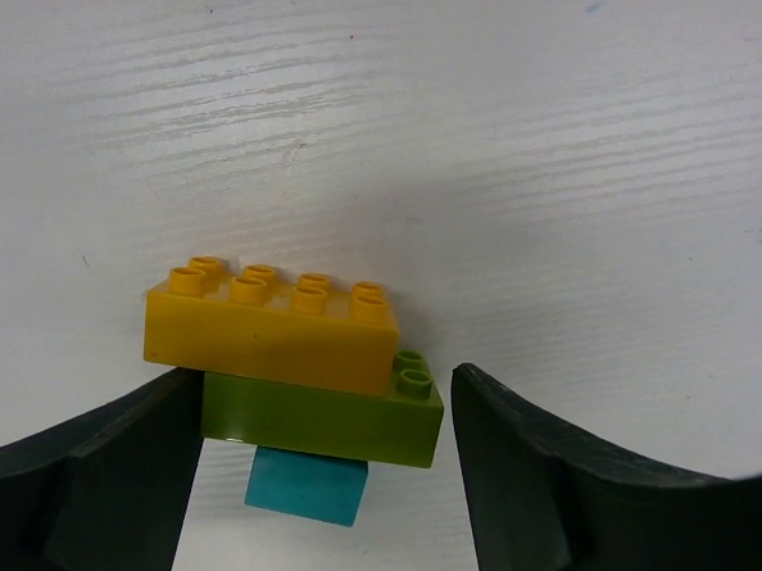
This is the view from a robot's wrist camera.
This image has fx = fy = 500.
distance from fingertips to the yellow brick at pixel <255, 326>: 0.033m
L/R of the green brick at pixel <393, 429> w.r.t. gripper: right
